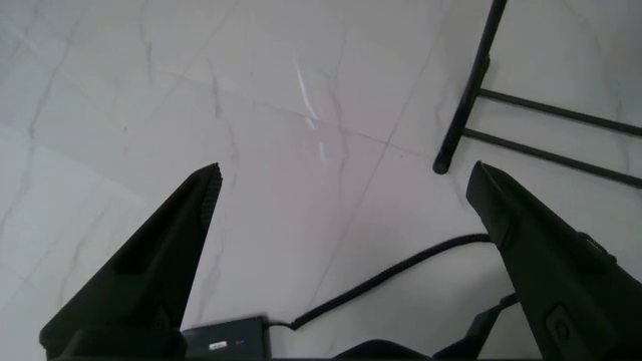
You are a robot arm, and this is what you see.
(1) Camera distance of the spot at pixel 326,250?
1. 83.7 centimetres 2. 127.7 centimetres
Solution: 1.
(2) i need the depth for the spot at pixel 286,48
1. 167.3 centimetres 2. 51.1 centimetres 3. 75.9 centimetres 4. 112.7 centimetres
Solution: 4.
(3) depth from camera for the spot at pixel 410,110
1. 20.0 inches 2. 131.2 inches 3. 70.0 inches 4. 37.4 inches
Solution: 4.
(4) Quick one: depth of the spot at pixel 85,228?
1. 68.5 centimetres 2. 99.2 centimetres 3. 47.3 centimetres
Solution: 2.
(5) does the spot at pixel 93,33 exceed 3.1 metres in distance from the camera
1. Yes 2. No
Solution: 2.
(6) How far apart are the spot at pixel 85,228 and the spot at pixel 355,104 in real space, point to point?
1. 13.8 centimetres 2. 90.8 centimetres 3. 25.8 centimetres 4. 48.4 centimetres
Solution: 2.
